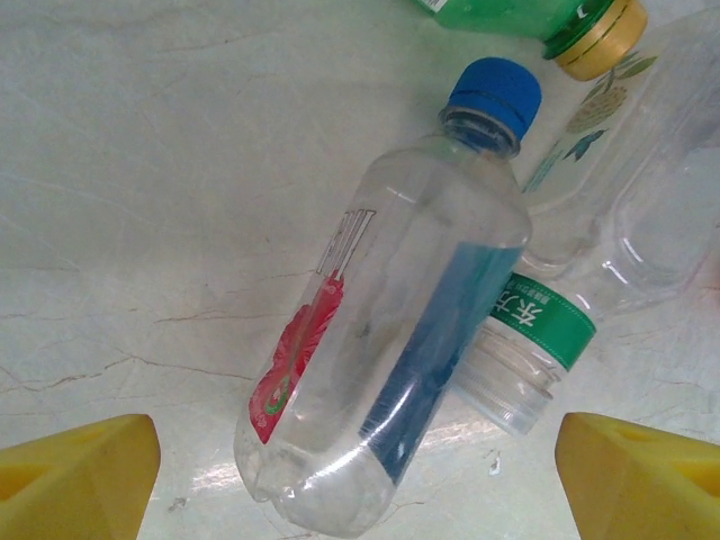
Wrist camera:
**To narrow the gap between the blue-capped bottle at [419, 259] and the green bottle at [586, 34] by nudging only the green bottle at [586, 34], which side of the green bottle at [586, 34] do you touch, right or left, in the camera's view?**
right

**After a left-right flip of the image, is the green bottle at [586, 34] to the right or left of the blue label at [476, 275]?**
left

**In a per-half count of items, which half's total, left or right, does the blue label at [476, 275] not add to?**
left

